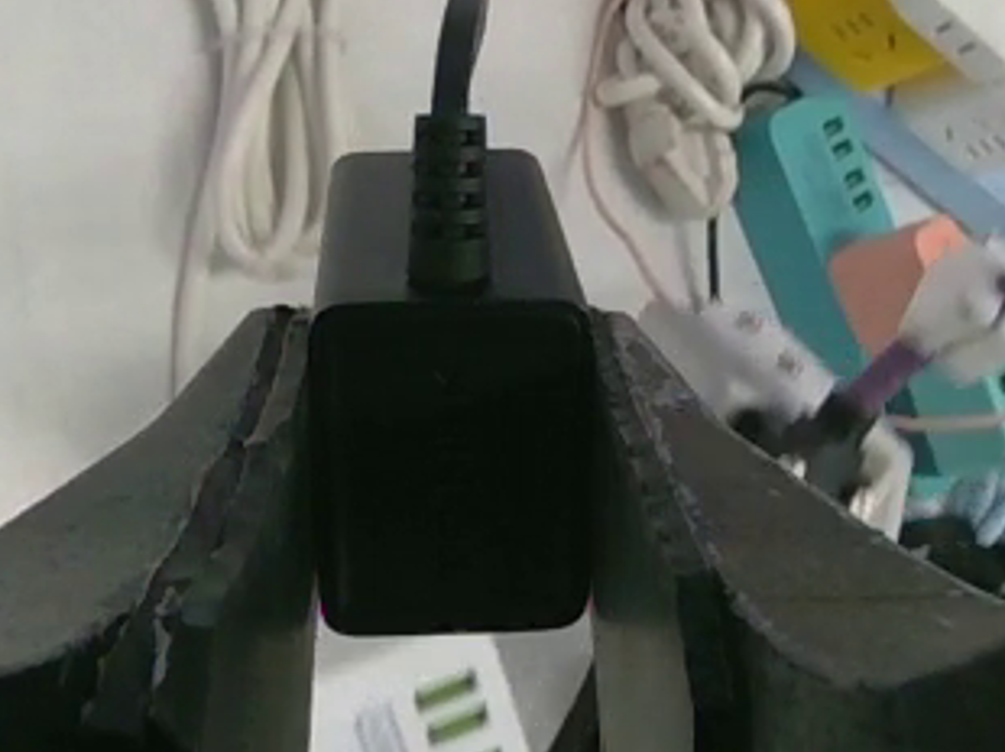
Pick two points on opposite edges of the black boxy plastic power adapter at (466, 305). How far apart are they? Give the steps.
Actual size ≈ 2.3 cm
Edge pixels: (314, 312), (580, 301)
Size in pixels = √((580 − 314)² + (312 − 301)²) = 266 px
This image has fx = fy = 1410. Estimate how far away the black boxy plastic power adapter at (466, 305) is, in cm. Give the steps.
Distance = focal length × actual size ÷ size in pixels = 1410 × 2.3 ÷ 266 = 12.2 cm
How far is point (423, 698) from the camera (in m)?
0.28
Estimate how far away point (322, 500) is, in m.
0.12
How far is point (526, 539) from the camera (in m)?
0.13
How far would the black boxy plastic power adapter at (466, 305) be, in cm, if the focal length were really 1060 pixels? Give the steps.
Distance = focal length × actual size ÷ size in pixels = 1060 × 2.3 ÷ 266 = 9.2 cm
